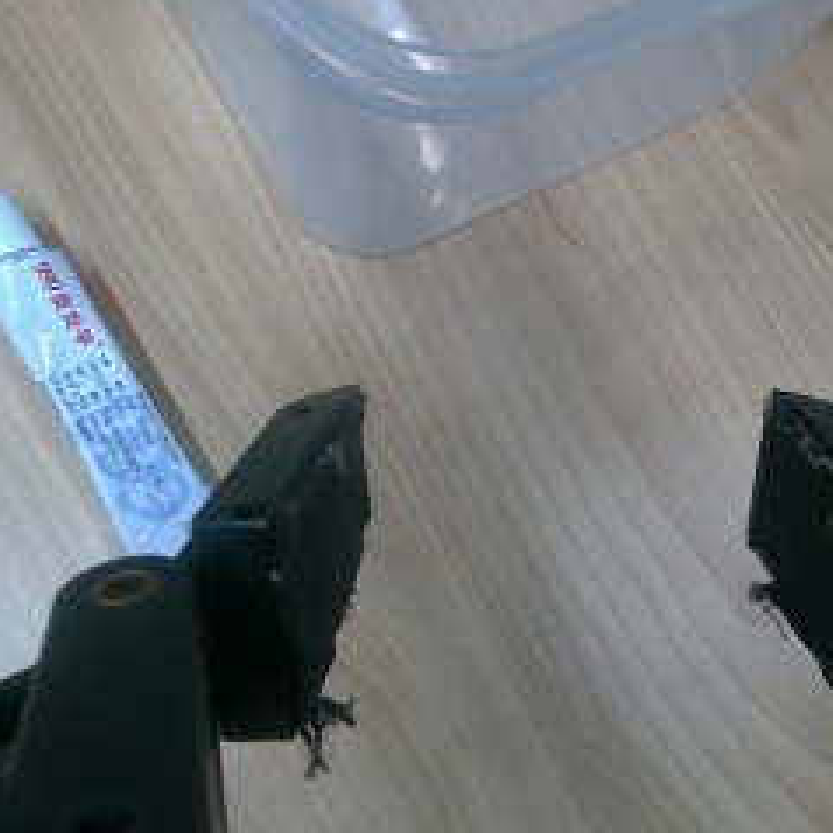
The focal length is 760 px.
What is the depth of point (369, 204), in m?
0.220
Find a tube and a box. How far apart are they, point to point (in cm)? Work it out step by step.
Tube: at (85, 397), depth ≈ 18.0 cm
Box: at (446, 113), depth ≈ 13.0 cm
Difference across the image ≈ 10.0 cm
Depth difference = 18.0 - 13.0 = 5.0 cm
Straight-line distance = sqrt(difference across the image^2 + depth difference^2) = sqrt(10.0^2 + 5.0^2) = 11.2 cm
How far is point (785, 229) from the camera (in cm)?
25.6
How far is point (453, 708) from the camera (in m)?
0.209
